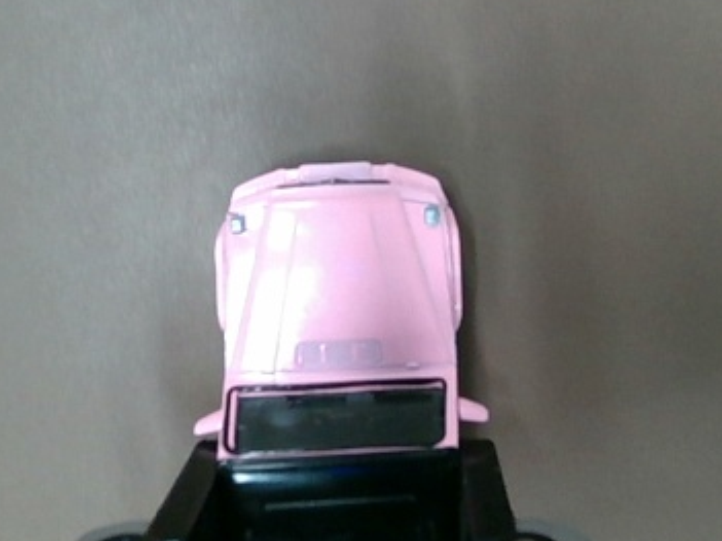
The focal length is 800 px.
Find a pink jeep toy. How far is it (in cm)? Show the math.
Location: (338, 254)
Opposite edges: (329, 165), (342, 451)
Span in the image = √((342 − 329)² + (451 − 165)²) = 286 px
Real span ≈ 5.6 cm
Depth = focal length × real span / span in the image = 800 × 5.6 / 286 = 15.7 cm
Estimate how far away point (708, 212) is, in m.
0.18
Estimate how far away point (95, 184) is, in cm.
18.1
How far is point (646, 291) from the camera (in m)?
0.18
